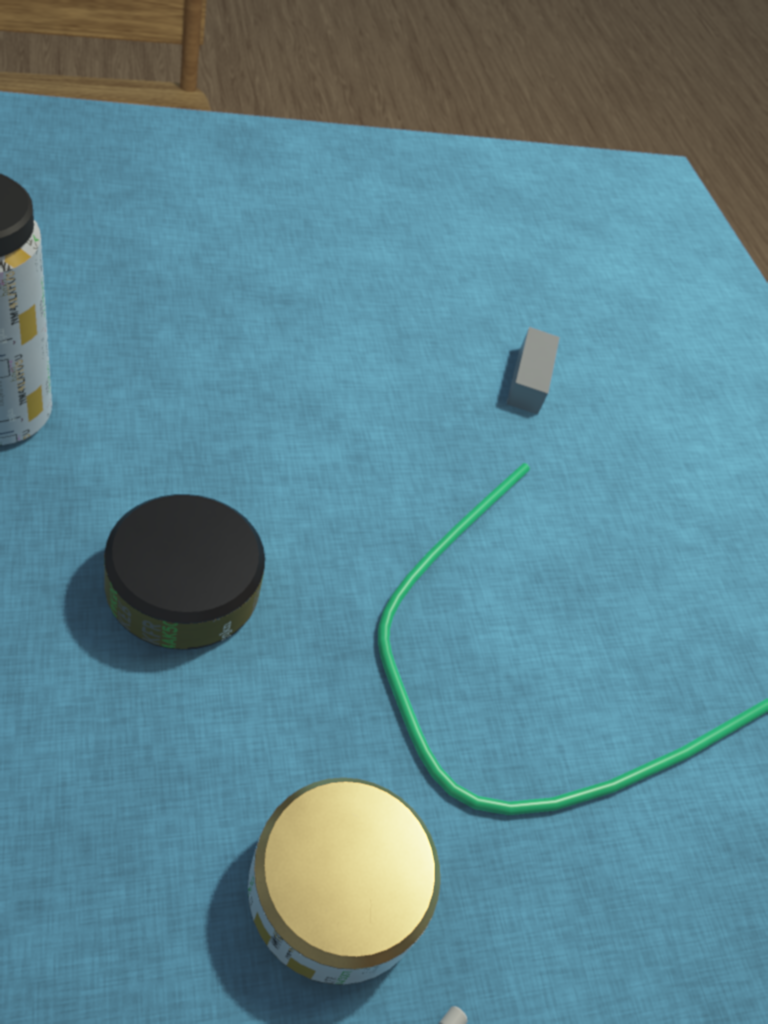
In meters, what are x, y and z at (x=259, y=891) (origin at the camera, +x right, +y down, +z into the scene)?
(-0.054, 0.165, 0.422)

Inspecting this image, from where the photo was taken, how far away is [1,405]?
0.55m

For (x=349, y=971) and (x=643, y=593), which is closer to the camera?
(x=349, y=971)

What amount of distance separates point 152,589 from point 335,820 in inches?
5.93

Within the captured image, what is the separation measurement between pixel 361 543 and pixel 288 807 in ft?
0.62

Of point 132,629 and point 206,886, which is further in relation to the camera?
point 132,629

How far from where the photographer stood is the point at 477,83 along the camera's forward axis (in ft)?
9.38

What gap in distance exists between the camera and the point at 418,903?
430 millimetres

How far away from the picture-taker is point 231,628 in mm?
522

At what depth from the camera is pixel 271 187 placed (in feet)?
2.63

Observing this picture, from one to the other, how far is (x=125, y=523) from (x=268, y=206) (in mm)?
369

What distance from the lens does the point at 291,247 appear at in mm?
759

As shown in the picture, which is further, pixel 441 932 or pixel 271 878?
pixel 441 932

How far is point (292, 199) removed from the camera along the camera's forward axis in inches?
31.46

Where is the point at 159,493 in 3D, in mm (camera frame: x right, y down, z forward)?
(-135, -11, 583)

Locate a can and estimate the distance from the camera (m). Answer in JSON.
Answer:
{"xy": [343, 880], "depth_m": 0.429}

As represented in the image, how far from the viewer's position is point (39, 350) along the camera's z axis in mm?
545
